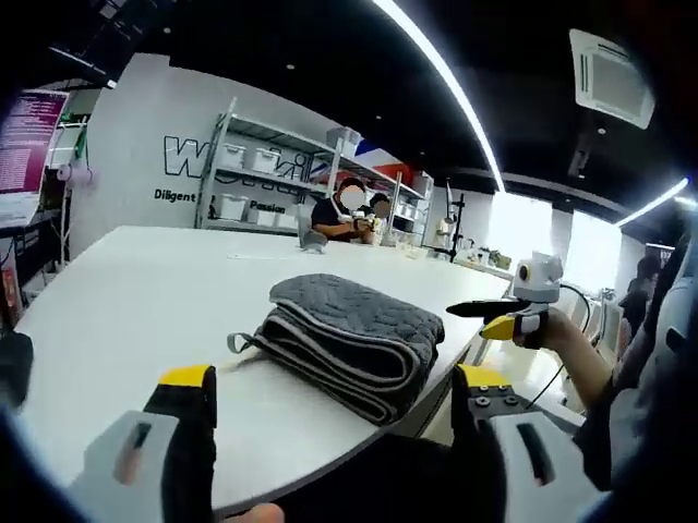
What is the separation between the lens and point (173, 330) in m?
0.22

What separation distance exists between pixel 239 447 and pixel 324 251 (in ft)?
3.29

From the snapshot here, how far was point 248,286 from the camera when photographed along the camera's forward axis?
0.43 metres

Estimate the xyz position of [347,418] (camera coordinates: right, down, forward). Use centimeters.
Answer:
(0.5, 13.2, 16.3)

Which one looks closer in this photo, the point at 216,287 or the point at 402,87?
the point at 216,287

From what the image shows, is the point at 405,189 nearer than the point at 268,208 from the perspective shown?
No

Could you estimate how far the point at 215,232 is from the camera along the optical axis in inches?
40.70

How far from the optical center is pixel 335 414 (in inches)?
6.53

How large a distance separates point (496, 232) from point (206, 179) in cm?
565.5

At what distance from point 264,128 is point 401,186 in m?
2.77

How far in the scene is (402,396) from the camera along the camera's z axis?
15.4cm

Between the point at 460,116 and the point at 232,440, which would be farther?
the point at 460,116

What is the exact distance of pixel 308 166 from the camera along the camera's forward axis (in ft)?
10.42

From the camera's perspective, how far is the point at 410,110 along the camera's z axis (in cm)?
265.2

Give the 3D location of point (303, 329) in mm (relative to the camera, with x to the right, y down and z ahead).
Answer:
(-34, 61, 202)

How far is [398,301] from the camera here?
10.78 inches

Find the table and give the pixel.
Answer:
(131, 294)

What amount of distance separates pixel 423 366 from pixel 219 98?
3153mm
